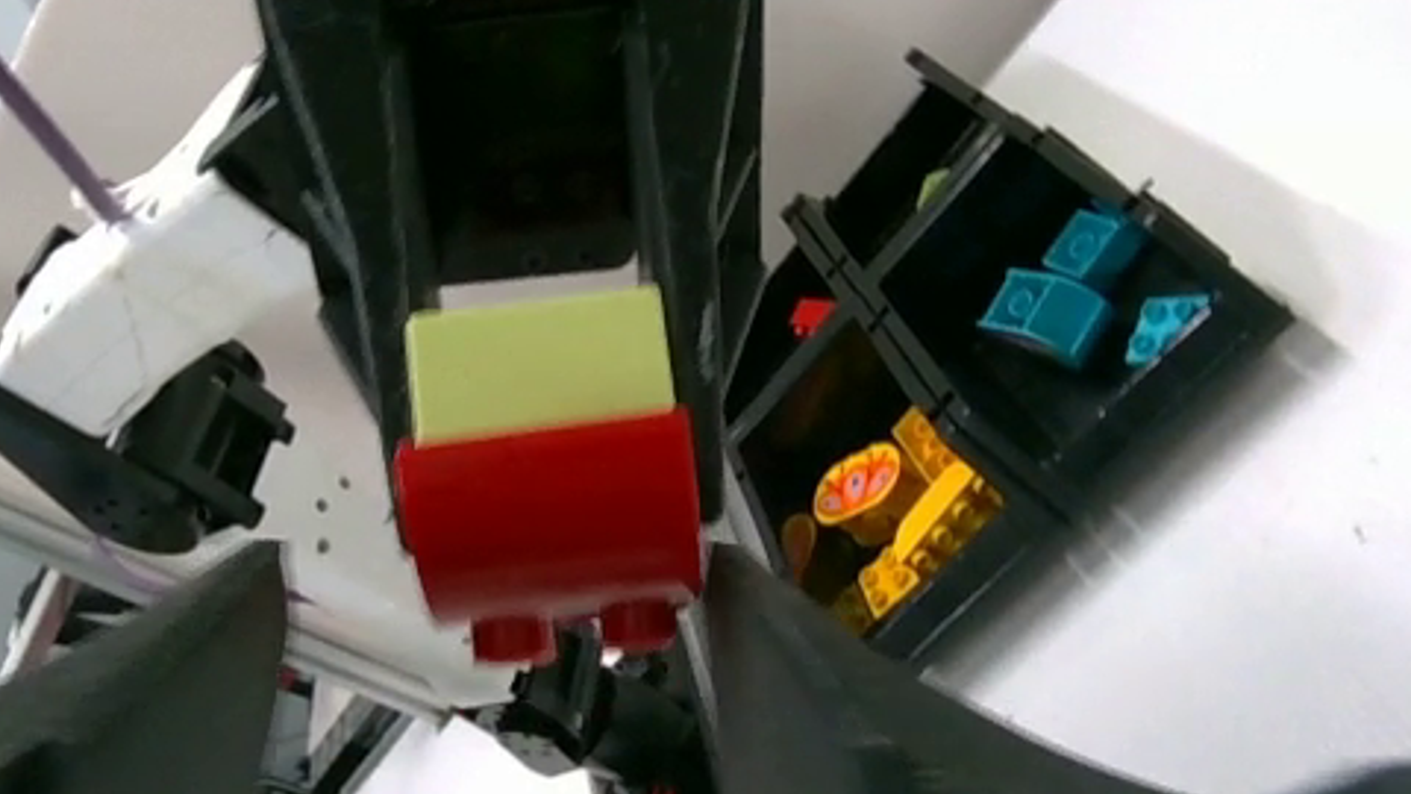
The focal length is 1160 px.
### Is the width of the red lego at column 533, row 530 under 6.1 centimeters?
yes

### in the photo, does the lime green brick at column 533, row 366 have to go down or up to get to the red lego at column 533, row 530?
down

